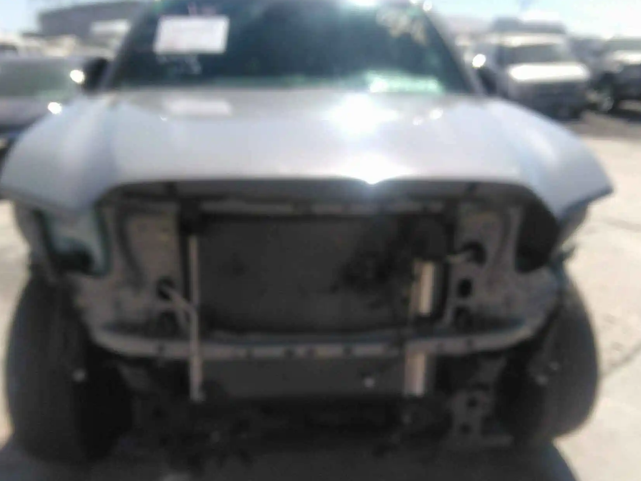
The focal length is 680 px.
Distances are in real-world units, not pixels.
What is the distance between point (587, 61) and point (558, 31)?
6288mm

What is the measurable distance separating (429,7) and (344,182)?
6.66 ft

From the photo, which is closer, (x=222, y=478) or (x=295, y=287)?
(x=295, y=287)

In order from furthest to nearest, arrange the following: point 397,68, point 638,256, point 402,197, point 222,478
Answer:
1. point 638,256
2. point 397,68
3. point 222,478
4. point 402,197

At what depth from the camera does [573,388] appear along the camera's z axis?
2.22 meters

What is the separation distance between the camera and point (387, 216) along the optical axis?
1882 millimetres

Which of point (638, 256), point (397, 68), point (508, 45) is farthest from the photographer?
point (508, 45)

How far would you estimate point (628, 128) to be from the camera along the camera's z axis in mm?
13051

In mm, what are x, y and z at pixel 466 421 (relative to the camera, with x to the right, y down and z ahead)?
(446, 553, 2077)

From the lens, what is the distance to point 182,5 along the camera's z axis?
10.5ft

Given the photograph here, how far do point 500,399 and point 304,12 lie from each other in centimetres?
193

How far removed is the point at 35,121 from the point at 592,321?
18.6ft

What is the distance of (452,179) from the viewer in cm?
173

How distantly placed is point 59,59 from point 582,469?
7258 mm

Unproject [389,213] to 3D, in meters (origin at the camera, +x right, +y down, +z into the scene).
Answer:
(0.19, -0.07, 1.85)

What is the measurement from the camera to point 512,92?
4.33 metres

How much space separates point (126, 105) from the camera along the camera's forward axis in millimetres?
2392

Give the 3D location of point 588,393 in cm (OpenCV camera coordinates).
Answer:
(89, 51, 226)

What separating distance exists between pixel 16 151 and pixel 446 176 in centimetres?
133

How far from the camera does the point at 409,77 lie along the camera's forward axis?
2965 millimetres

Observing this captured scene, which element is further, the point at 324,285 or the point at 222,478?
the point at 222,478

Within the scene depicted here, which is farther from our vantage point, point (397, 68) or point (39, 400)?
point (397, 68)

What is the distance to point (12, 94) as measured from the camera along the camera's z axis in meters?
7.26
